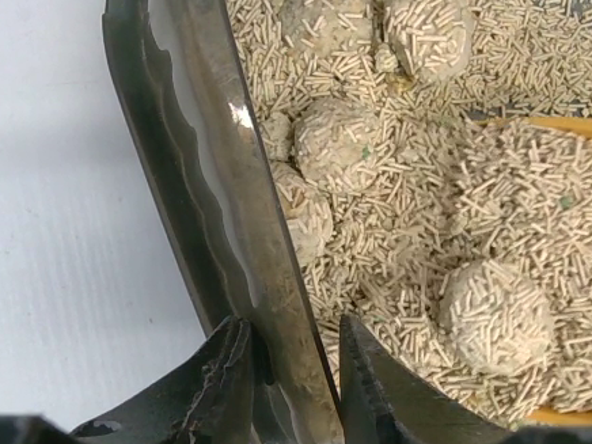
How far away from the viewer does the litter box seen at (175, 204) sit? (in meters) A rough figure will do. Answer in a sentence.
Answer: Seen from the camera, the litter box seen at (175, 204) lies at a depth of 0.16 m.
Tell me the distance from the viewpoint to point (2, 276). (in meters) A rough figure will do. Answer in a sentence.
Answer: The depth of point (2, 276) is 0.21 m.
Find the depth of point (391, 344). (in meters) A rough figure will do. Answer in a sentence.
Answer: Point (391, 344) sits 0.19 m from the camera.
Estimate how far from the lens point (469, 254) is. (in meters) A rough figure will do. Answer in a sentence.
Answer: The camera sees point (469, 254) at a depth of 0.20 m.
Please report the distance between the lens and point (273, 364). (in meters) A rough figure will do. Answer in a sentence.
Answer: Point (273, 364) is at a depth of 0.14 m.
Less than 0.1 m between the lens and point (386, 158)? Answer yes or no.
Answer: no
